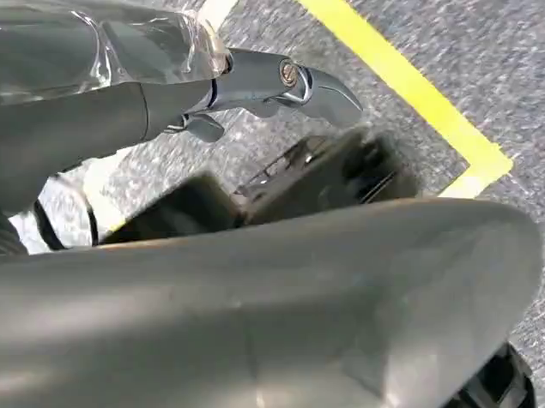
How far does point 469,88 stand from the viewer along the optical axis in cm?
22.0

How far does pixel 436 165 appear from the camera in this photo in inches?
9.38

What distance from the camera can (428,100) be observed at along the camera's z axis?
22.7 cm

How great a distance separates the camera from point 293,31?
9.19 inches

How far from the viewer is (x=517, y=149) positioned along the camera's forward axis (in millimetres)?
224

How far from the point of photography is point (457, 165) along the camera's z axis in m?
0.235

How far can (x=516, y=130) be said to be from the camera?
22.1 cm

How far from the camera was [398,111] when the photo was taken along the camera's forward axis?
0.234 m

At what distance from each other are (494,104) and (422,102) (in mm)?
41

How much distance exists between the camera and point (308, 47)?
0.234 meters

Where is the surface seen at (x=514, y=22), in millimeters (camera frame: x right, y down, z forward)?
(133, -100, 204)

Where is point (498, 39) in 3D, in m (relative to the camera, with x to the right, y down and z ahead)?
(0.127, -0.093, 0.208)

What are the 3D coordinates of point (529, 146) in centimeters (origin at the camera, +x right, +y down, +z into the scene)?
(15.5, -3.5, 22.2)

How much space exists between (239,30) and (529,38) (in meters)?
0.169

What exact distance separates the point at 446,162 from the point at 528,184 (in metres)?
0.051

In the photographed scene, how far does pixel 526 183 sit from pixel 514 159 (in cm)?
1.8

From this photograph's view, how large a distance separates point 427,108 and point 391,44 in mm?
45
